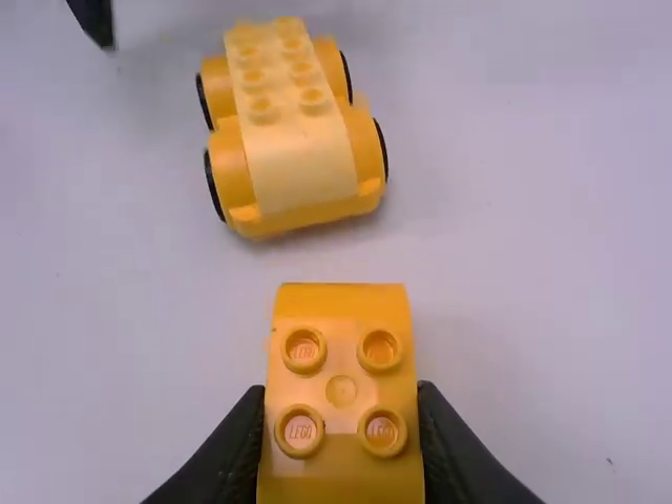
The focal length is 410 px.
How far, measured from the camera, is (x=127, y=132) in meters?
0.19

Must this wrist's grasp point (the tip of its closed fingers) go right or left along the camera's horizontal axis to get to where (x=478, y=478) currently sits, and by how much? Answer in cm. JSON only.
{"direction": "right", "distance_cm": 1.9}

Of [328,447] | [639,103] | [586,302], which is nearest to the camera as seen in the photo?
[328,447]

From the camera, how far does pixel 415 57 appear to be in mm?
217

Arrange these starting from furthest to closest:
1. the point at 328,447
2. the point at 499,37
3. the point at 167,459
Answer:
the point at 499,37, the point at 167,459, the point at 328,447

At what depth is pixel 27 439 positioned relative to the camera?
117 millimetres

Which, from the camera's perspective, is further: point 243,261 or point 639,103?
point 639,103

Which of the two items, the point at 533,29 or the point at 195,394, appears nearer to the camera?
the point at 195,394

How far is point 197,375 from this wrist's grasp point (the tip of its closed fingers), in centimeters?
5.3

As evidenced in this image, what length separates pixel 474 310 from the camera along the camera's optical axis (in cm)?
13.3

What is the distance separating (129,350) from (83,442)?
0.092 feet

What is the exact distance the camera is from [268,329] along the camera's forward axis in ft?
0.43

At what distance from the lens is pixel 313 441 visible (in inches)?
3.12

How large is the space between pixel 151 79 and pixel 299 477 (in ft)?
0.71

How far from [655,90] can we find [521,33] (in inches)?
2.93

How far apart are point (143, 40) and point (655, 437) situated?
0.30m

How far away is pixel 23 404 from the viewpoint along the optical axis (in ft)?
0.40

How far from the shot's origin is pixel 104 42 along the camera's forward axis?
0.471 ft

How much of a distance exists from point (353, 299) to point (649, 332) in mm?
97

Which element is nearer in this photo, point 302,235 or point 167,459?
point 167,459

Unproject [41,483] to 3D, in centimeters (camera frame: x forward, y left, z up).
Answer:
(11.0, 8.0, -6.1)

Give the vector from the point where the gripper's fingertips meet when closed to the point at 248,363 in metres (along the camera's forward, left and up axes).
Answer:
(0.031, 0.028, 0.002)

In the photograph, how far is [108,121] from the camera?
19.9 cm

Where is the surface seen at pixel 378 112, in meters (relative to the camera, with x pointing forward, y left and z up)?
(0.192, -0.019, 0.067)

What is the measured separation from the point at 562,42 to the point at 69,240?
0.26 meters

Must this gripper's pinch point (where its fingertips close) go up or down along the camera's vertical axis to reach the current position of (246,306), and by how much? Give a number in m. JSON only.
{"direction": "up", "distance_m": 0.018}

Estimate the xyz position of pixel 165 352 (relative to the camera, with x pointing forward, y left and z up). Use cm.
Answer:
(13.0, 5.4, -3.0)
